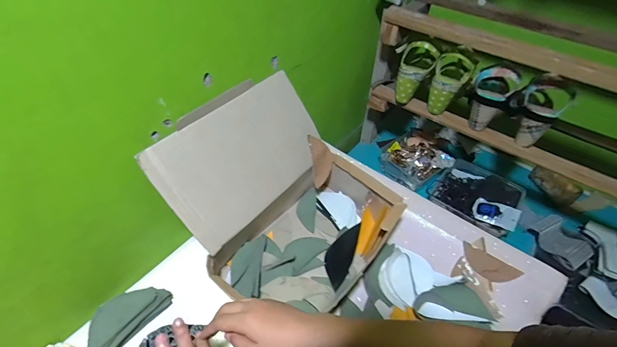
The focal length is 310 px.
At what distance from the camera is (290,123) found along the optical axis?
1.996ft

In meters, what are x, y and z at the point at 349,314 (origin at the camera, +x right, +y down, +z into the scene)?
(0.072, 0.247, 0.545)

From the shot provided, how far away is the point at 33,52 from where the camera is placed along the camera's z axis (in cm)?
29.6

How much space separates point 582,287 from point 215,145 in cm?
84.5

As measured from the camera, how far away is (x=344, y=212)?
0.670 metres

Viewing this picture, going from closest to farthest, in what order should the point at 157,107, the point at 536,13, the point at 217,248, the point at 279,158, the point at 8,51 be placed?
the point at 8,51
the point at 157,107
the point at 217,248
the point at 279,158
the point at 536,13

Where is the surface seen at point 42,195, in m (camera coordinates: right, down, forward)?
(-0.317, 0.027, 0.370)

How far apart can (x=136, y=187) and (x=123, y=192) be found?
1.9 centimetres

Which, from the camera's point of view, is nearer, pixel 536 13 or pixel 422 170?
pixel 536 13

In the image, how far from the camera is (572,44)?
63.7 cm

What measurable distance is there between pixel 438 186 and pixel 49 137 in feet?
2.627

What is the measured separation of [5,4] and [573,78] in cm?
77.2

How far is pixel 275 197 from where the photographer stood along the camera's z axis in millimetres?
590

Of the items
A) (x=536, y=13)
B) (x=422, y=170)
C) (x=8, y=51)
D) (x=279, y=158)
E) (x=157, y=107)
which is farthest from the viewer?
(x=422, y=170)

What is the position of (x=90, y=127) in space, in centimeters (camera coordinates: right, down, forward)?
(-25.6, -5.4, 36.5)

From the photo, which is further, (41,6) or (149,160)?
(149,160)

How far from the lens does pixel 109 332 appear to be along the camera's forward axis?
1.598ft

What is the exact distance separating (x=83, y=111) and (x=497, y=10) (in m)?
0.764

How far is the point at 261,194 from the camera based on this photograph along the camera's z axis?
1.884ft

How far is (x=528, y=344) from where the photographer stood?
279 mm

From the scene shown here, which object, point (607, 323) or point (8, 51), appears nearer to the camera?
point (8, 51)

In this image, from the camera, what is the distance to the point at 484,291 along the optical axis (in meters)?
0.570

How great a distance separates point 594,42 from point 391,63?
1.344ft
